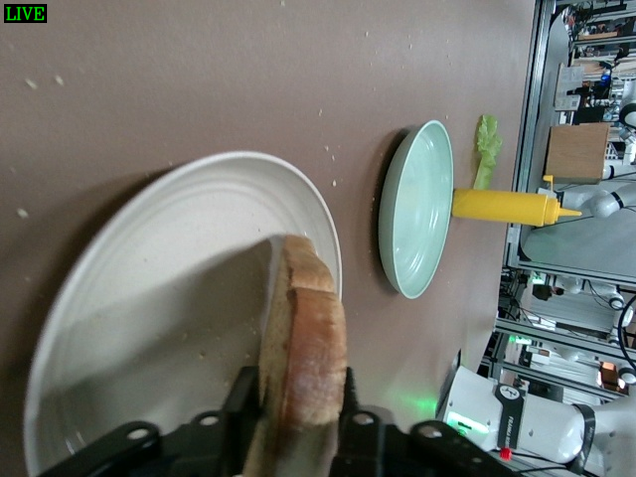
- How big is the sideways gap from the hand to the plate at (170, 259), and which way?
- left: 6.3cm
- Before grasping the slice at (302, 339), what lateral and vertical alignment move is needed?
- right: 0.4cm; up: 3.0cm
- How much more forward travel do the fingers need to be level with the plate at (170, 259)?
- 2.6cm
